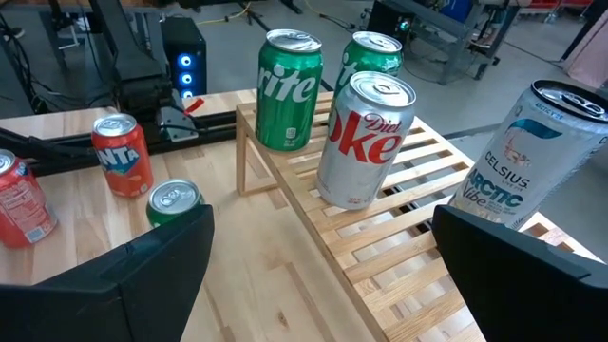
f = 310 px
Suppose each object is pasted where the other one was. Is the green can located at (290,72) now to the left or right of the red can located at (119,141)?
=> left
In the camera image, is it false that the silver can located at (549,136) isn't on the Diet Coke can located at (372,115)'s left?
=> no
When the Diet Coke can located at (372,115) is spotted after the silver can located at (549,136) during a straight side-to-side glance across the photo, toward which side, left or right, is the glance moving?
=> left
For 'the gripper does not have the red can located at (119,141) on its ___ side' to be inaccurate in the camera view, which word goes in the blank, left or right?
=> left
